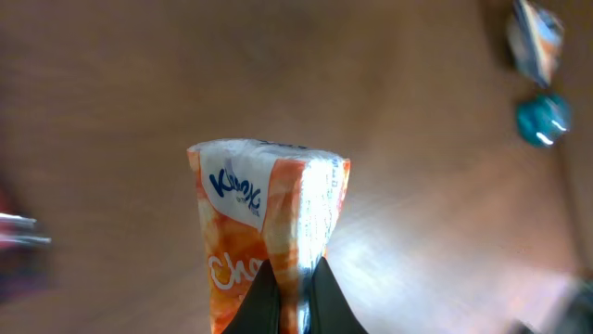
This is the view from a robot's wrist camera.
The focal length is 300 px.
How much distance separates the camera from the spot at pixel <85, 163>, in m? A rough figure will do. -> around 0.21 m
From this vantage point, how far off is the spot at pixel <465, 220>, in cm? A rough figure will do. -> around 45 cm
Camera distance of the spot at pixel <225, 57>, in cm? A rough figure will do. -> around 27 cm
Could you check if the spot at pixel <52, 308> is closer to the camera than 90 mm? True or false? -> false
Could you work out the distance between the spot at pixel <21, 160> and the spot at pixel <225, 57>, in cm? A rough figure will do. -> around 17 cm
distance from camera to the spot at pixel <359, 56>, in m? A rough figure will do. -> around 0.36 m
